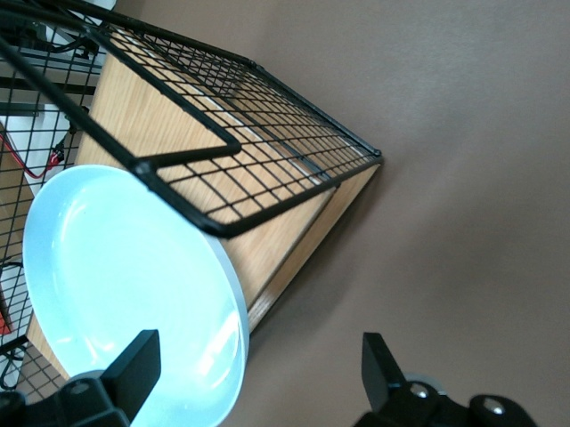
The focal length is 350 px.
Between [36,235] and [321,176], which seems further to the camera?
[36,235]

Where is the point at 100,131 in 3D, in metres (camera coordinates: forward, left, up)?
(0.089, 0.049, 0.022)

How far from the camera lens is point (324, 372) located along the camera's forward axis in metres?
0.383

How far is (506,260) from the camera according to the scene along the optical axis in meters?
0.282

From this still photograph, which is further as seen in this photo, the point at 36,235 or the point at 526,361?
the point at 526,361

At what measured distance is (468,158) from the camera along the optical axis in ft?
0.908

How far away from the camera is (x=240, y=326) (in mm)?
182

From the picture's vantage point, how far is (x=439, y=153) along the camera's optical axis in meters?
0.285

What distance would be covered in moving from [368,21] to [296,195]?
23.1 centimetres

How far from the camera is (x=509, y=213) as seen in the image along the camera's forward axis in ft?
0.897

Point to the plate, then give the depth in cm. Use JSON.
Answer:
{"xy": [125, 277], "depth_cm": 22.7}

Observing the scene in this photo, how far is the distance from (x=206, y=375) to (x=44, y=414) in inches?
4.97

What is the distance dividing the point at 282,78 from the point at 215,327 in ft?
0.770

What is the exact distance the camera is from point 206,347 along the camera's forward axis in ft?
0.692

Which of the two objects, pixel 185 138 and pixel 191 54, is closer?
pixel 185 138

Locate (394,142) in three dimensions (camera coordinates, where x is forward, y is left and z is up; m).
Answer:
(0.298, -0.093, 0.063)

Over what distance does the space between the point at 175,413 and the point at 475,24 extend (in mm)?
347

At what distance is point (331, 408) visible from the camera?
0.390 metres
